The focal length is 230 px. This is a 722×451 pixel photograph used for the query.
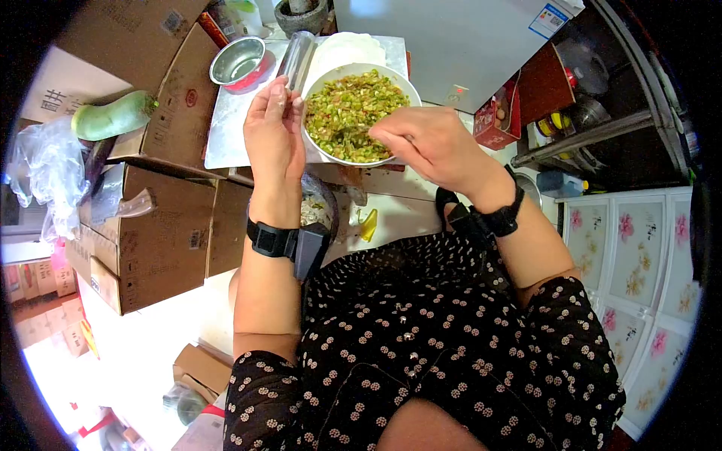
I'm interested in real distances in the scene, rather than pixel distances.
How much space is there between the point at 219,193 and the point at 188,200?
0.113 meters

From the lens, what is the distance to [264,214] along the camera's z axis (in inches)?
9.83

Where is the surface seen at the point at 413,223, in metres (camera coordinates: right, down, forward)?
(0.223, -0.021, 0.865)

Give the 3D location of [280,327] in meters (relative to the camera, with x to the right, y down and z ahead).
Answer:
(-0.095, 0.127, 0.268)

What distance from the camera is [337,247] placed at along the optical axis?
2.553ft

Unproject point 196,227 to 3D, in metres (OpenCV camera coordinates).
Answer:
(-0.396, -0.003, 0.488)

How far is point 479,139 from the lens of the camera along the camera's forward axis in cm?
75.0

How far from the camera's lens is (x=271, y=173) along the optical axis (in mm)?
238

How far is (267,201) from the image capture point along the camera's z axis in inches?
9.69

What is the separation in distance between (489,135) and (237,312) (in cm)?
87.2

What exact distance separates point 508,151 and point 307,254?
0.981m

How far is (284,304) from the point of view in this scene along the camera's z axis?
0.274 metres

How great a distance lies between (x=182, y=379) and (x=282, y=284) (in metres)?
0.998

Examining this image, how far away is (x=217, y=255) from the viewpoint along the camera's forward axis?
0.581 m

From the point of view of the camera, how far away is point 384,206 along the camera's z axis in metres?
0.839

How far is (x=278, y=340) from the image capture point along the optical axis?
260 millimetres

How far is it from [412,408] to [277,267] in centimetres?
21.7
